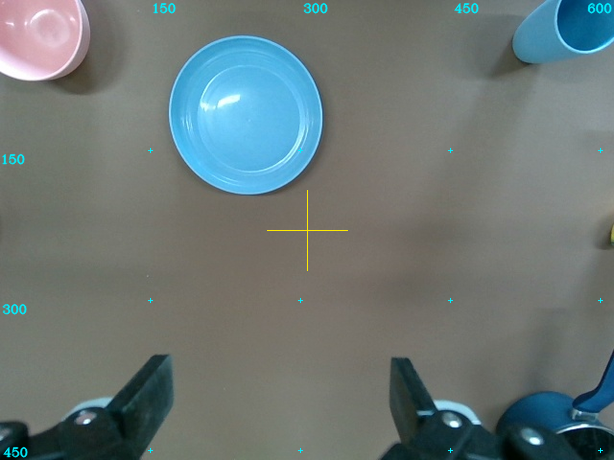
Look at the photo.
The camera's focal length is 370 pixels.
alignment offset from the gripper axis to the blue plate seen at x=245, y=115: 7.2 centimeters left, 17.6 centimeters up
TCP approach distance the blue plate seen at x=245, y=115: 35.9 centimeters
